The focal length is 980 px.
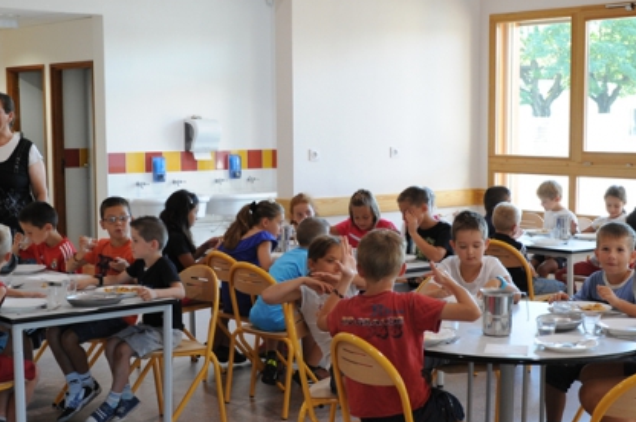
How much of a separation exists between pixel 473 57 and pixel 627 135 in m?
1.71

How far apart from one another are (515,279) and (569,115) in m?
3.39

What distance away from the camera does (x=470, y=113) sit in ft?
30.3

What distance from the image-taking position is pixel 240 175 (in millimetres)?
10569

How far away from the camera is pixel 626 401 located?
2816 millimetres

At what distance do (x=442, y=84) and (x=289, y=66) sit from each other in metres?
1.74

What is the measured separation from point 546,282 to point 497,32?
362cm

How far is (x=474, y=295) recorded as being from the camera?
425 cm

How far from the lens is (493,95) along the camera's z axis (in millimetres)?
9153

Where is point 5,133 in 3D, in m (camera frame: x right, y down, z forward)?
(-1.72, -0.42, 5.52)

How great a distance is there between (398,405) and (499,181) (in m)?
6.25

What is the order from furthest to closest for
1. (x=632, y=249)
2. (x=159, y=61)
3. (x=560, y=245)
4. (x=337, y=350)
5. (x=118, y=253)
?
(x=159, y=61)
(x=560, y=245)
(x=118, y=253)
(x=632, y=249)
(x=337, y=350)

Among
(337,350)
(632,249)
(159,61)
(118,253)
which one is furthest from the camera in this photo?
(159,61)

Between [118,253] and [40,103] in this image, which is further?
[40,103]

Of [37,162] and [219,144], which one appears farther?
[219,144]

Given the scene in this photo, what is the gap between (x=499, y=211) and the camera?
19.3ft

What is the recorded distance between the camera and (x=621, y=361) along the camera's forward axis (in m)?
3.57

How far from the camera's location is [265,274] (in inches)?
188

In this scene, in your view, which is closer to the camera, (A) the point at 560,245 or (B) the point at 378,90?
(A) the point at 560,245

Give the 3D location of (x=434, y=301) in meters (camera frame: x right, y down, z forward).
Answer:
(0.39, 0.30, 3.27)

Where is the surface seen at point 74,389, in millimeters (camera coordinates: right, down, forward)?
(-1165, 853, 4777)

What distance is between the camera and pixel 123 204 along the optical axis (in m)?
5.26

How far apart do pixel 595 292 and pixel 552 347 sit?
965 mm
